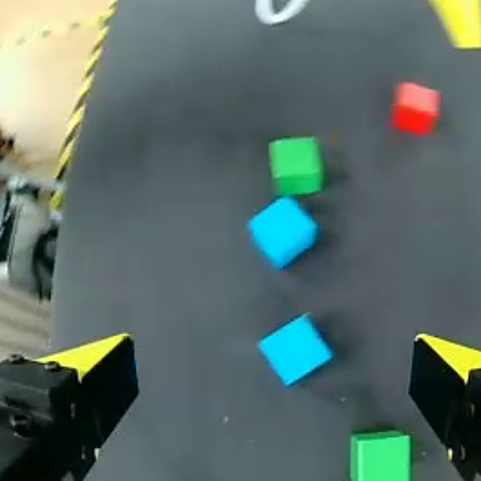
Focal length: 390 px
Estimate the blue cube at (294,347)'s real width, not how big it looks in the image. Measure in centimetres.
3.2 centimetres
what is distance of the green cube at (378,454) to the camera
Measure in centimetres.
17.6 centimetres
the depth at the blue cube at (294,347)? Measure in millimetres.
206 millimetres
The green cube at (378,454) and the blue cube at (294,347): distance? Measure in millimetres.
80 millimetres
